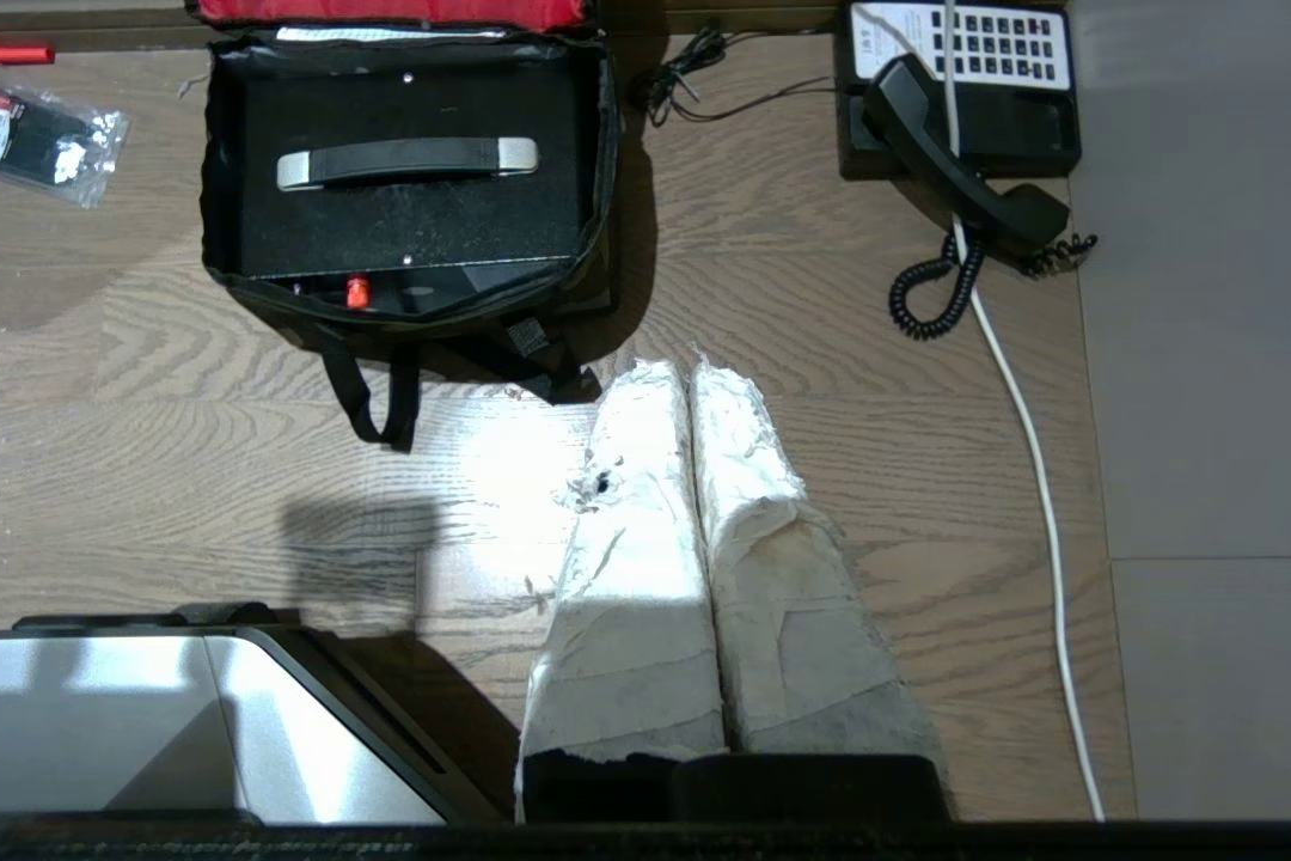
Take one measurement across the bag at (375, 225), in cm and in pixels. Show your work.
True size ~ 30.4 cm
Opposite edges: (203, 225), (609, 225)
Apparent size = 609 - 203 = 406 px
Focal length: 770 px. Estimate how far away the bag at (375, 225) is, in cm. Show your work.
Distance = focal length * true size / apparent size = 770 * 30.4 / 406 = 57.7 cm
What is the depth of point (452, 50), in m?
0.598
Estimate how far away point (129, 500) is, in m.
0.706
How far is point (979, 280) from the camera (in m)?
0.711
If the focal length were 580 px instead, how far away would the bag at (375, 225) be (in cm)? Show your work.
Distance = focal length * true size / apparent size = 580 * 30.4 / 406 = 43.4 cm
